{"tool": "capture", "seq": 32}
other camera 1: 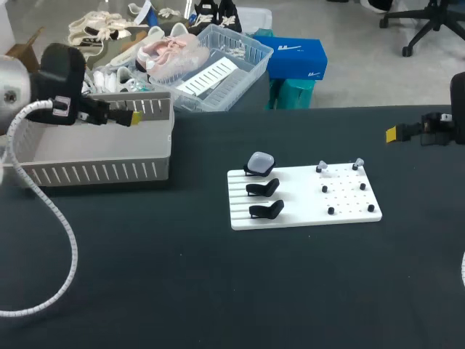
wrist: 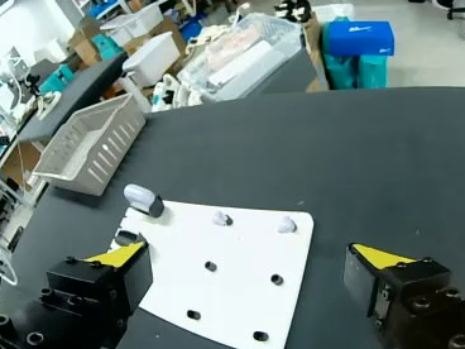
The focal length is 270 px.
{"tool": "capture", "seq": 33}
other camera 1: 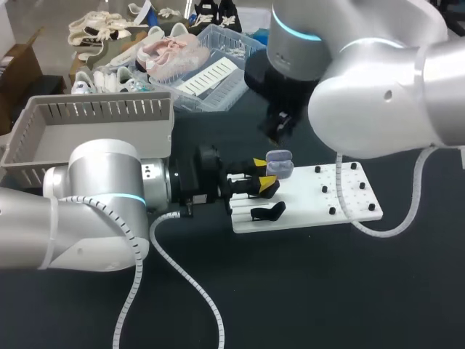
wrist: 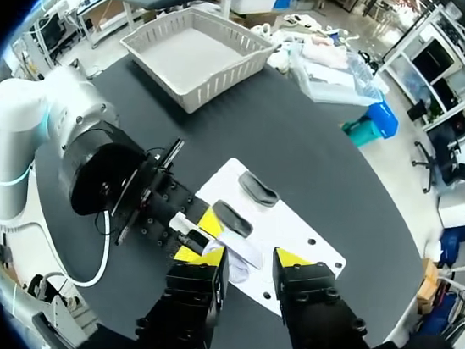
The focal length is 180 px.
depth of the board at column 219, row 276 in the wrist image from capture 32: 11.1 inches.
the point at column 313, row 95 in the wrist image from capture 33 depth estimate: 18.7 inches.
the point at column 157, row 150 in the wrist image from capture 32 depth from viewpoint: 20.0 inches.
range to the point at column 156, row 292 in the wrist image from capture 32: 11.9 inches.
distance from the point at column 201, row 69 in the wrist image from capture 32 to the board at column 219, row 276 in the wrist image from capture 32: 36.1 inches.
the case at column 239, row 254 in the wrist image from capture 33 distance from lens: 5.2 inches.
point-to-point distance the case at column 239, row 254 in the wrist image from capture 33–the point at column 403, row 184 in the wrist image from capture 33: 79.1 inches.
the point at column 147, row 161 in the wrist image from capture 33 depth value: 6.2 inches.
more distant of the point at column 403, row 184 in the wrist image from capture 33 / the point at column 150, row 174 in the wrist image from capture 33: The point at column 403, row 184 in the wrist image from capture 33.
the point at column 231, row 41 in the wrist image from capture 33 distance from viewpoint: 14.9 inches.
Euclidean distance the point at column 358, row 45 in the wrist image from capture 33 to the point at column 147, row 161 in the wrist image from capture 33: 131.4 inches.
